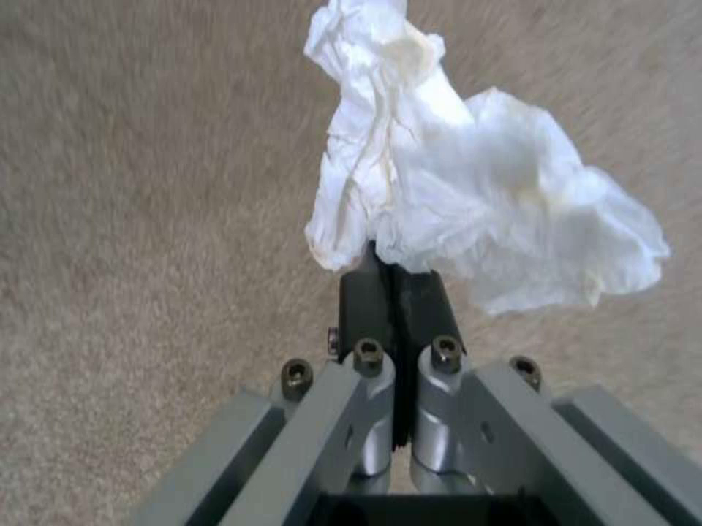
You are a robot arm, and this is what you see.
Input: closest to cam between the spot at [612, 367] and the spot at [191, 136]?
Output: The spot at [191, 136].
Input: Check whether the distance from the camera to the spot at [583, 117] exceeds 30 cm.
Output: No.
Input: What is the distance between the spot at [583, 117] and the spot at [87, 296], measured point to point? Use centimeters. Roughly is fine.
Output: 29 cm.
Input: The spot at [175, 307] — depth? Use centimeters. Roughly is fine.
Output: 17 cm.
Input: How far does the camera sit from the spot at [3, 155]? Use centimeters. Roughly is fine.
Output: 15 cm.
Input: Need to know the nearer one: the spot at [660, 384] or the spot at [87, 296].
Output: The spot at [87, 296].
